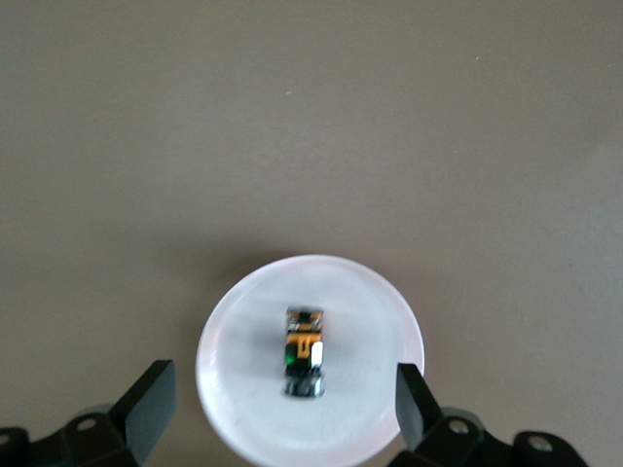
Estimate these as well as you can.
<question>How far forward, along the gripper's axis, is the plate located at (338, 428) from the tips of the jaws (m)?</question>
<answer>~0.146 m</answer>
<question>Exercise: find the lateral displacement from the fingertips to the plate located at (338, 428). [m]</question>
<answer>right by 0.033 m</answer>
<question>For the gripper to line up with the plate located at (338, 428), what vertical move in the end effector's frame is needed (m)?</question>
<answer>down by 0.125 m</answer>
